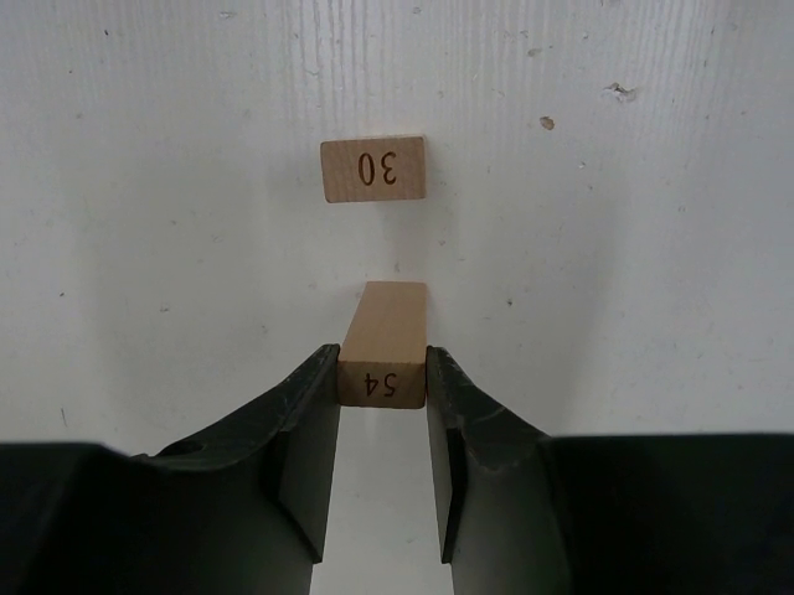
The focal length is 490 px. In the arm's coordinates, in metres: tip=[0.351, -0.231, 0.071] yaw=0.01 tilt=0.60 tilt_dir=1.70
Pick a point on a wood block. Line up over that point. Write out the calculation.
Wood block: pixel (381, 356)
Going straight down, the gripper lands at: (381, 357)
Error right in the picture ≈ 0.001 m
Error up in the picture ≈ 0.004 m
Picture right, in the arm's axes = (cos(yaw), sin(yaw)) = (cos(0.01), sin(0.01)) = (1.000, 0.010)
Picture up, in the arm's axes = (-sin(yaw), cos(yaw)) = (-0.010, 1.000)
Move = error right × picture right + error up × picture up = 0.001 × (1.000, 0.010) + 0.004 × (-0.010, 1.000) = (0.001, 0.004) m
New position = tip + move = (0.351, -0.231) + (0.001, 0.004) = (0.352, -0.227) m
Distance to move = √(0.001² + 0.004²) = 0.004 m
Lined up before the move (within 0.02 m)? 0.004 < 0.02, so yes
